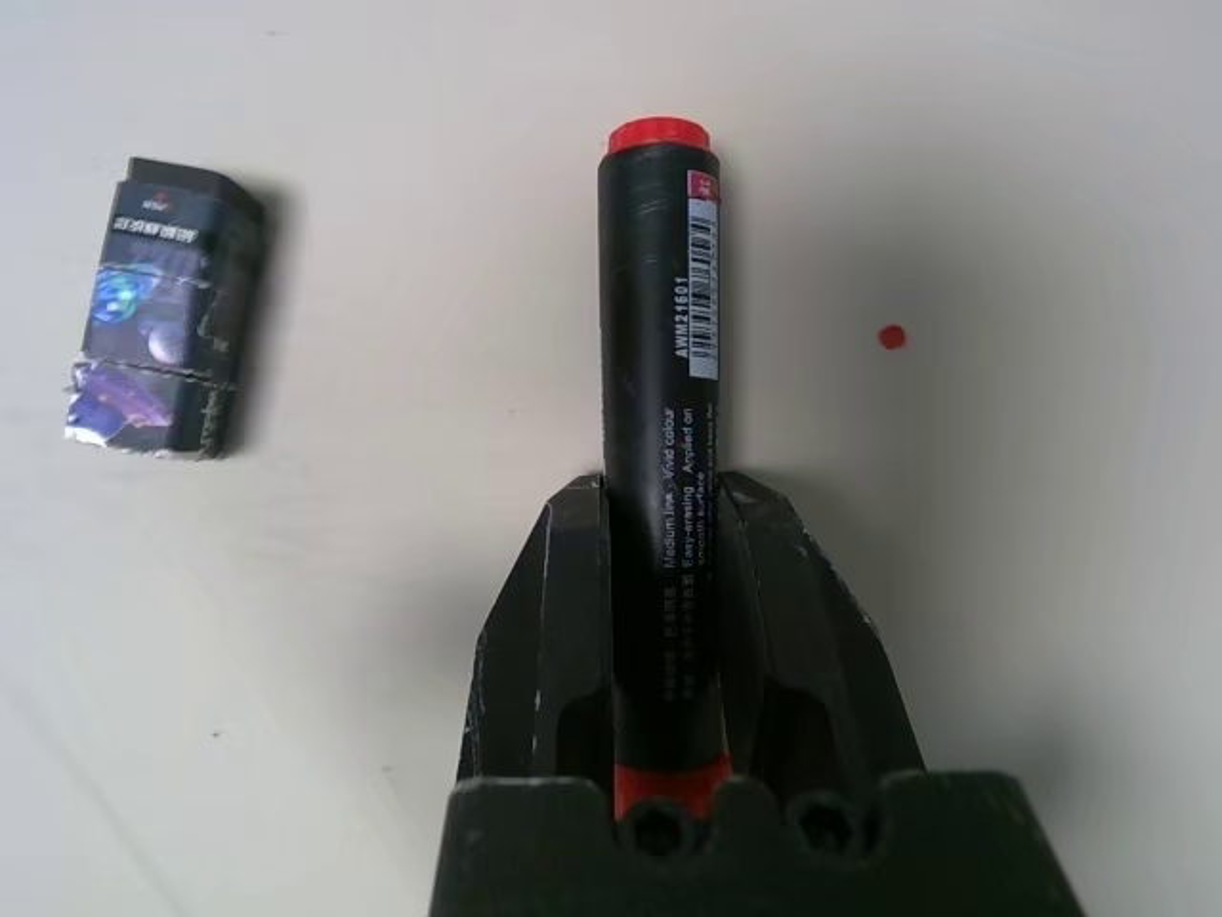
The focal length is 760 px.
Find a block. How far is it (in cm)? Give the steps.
Pixel: (163, 304)
Opposite edges: (143, 453), (200, 168)
Span in pixels = sqrt((200 - 143)**2 + (453 - 168)**2) = 291 px
Real span ~ 4.2 cm
Depth = focal length * real span / span in pixels = 760 * 4.2 / 291 = 11.0 cm
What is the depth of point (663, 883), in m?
0.054
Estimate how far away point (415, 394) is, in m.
0.120
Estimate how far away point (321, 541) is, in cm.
11.9
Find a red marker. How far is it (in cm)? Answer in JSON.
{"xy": [657, 323], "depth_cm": 10.8}
